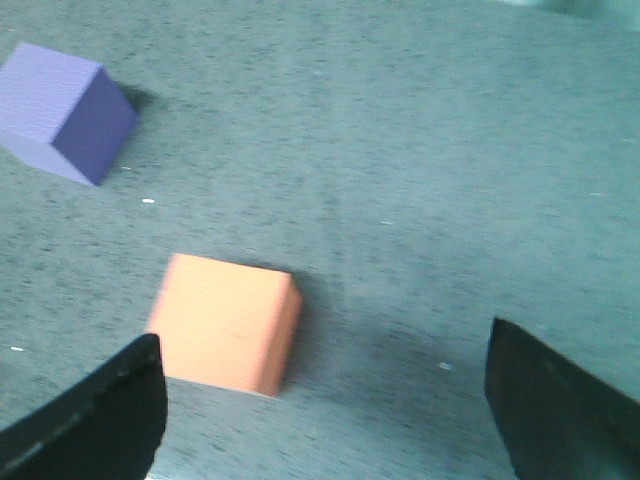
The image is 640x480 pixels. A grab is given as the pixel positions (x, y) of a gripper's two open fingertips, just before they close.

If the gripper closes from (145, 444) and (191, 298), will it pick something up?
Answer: No

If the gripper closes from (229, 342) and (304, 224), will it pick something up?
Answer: No

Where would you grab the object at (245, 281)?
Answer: [[190, 393], [272, 268]]

